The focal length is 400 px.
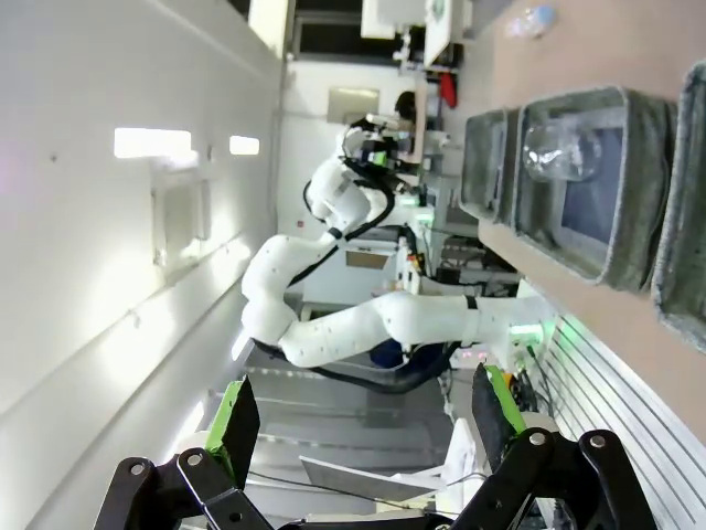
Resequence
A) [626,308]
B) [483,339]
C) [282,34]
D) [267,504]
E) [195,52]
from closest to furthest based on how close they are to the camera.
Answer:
[626,308], [483,339], [195,52], [267,504], [282,34]

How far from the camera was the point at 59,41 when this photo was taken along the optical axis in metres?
1.337

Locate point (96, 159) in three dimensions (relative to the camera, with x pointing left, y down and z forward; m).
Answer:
(1.418, -0.645, 1.881)

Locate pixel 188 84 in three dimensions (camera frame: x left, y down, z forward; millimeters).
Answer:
(1331, -1562, 2875)

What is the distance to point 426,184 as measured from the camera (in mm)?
2559

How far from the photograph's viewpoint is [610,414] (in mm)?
586

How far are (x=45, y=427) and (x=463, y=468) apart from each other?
1.934m

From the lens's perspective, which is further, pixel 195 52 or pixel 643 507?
pixel 195 52

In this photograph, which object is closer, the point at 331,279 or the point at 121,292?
the point at 121,292

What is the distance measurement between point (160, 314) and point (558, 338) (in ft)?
9.110

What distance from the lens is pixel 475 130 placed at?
2.963 feet

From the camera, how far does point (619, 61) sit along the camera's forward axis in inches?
15.68

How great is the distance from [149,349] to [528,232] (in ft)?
9.028

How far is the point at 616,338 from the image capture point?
16.72 inches

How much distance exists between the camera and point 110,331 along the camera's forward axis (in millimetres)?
2172

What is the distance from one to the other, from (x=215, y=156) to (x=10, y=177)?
258.4 cm

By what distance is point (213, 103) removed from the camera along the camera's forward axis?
3457mm

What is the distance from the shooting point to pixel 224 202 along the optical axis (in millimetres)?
4089

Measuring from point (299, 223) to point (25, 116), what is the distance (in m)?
5.254

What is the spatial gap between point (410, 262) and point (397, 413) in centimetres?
250.1

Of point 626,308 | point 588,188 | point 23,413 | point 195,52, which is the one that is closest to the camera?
point 626,308

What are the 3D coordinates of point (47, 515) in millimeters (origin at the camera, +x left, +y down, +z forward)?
(1628, 1291, 1428)

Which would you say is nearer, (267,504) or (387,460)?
(267,504)
